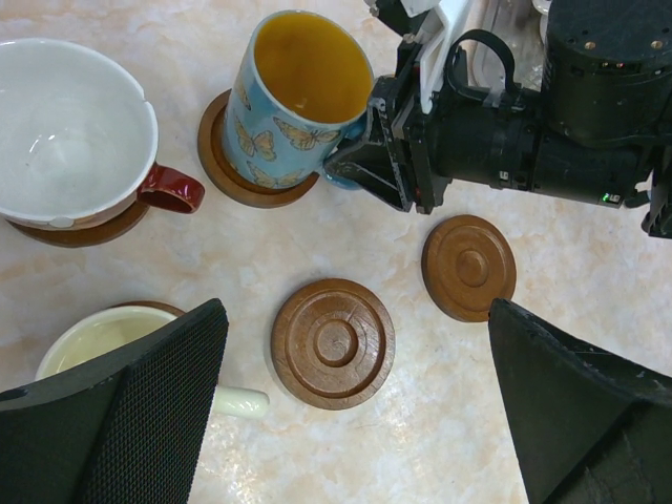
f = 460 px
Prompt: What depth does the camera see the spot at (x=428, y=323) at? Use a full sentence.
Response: The estimated depth of the spot at (x=428, y=323) from the camera is 43.1 cm.

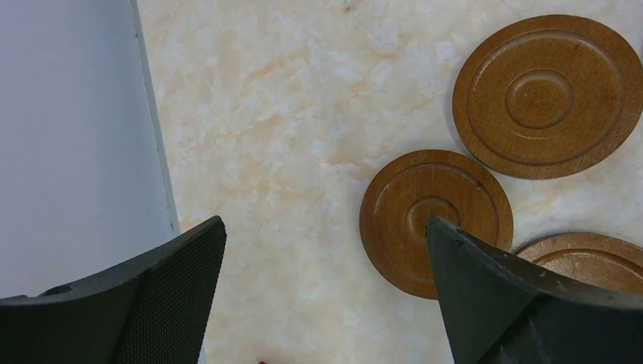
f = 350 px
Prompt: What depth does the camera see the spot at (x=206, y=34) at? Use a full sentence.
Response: The estimated depth of the spot at (x=206, y=34) from the camera is 36.8 cm.

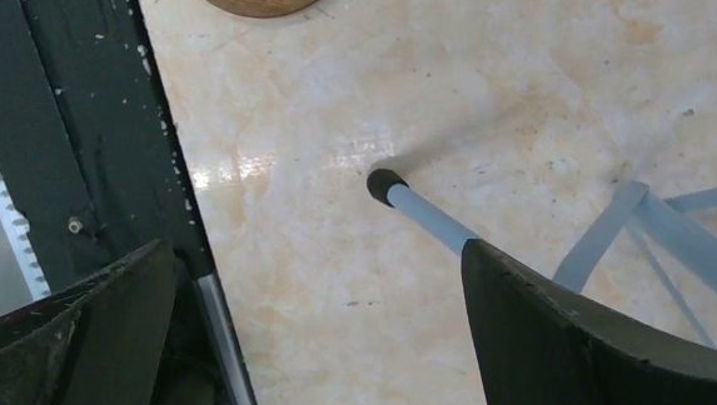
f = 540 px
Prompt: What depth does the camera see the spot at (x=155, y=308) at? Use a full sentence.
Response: The estimated depth of the spot at (x=155, y=308) from the camera is 13.0 cm.

